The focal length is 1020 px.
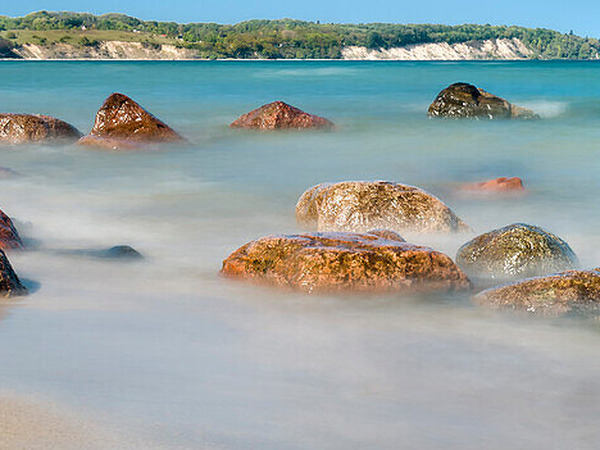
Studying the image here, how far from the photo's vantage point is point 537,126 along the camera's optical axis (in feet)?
68.8

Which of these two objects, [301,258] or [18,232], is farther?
[18,232]

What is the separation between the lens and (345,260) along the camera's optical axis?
626 centimetres

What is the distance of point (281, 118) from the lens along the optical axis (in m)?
19.0

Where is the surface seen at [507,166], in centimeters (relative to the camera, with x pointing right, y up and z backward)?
(303, 87, -1496)

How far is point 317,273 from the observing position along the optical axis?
6.24 metres

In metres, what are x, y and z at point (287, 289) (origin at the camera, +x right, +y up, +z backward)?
(-0.08, -0.39, -6.27)

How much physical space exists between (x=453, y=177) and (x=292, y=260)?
8.01m

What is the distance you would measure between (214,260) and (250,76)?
5636cm

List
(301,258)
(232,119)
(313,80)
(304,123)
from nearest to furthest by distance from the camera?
(301,258)
(304,123)
(232,119)
(313,80)

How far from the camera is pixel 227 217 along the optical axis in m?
10.0

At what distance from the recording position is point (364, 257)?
6.28 meters

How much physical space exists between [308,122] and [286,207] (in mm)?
8991

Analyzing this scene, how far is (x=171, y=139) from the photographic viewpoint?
16.2m

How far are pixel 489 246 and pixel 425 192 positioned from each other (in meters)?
1.86

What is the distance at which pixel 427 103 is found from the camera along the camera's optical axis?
3113 cm

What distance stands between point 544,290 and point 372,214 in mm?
2994

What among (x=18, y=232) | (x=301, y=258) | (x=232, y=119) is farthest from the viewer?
(x=232, y=119)

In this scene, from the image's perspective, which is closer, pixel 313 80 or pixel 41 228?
pixel 41 228

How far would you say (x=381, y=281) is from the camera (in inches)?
243

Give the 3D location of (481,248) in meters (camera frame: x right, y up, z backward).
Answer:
(1.26, -0.15, -7.14)

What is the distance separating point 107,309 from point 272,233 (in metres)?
3.76

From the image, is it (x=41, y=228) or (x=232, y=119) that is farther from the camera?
(x=232, y=119)
